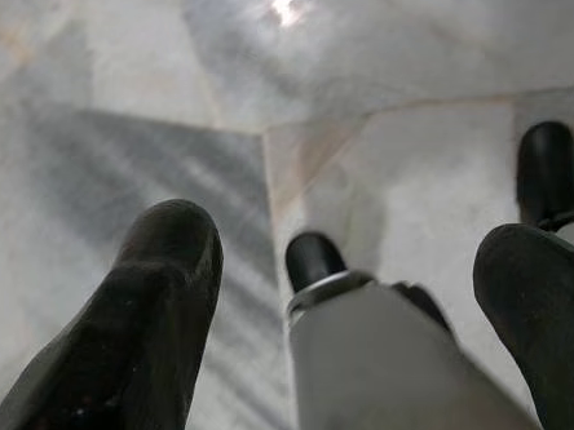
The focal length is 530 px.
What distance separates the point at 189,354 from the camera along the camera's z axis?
0.083m

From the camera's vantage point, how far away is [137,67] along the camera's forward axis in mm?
614

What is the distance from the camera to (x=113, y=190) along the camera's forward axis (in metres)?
0.626

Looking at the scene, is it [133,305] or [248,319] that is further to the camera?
[248,319]

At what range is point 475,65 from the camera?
592 mm

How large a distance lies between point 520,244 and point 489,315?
0.059 ft

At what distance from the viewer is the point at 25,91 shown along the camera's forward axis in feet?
2.050

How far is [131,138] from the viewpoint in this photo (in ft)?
2.033

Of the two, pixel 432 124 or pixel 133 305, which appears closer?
pixel 133 305

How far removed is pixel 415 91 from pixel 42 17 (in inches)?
17.14

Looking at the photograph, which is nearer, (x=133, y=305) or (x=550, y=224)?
(x=133, y=305)

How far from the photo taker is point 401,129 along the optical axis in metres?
0.604

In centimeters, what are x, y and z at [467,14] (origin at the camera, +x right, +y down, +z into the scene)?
(20.6, -22.9, 58.7)

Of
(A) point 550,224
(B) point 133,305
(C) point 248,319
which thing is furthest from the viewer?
(C) point 248,319

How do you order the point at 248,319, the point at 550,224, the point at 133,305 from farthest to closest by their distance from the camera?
the point at 248,319 > the point at 550,224 > the point at 133,305

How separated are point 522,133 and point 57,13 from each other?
21.84 inches

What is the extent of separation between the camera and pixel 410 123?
60.3 centimetres

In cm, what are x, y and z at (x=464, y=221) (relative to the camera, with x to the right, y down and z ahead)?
(20.9, 0.8, 60.5)

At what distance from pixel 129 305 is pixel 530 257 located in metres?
0.064

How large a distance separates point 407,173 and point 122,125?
335 mm

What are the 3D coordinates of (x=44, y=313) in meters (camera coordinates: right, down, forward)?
(-0.287, 0.117, 0.644)

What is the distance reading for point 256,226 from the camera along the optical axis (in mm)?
621

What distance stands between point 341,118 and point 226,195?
16.1 cm
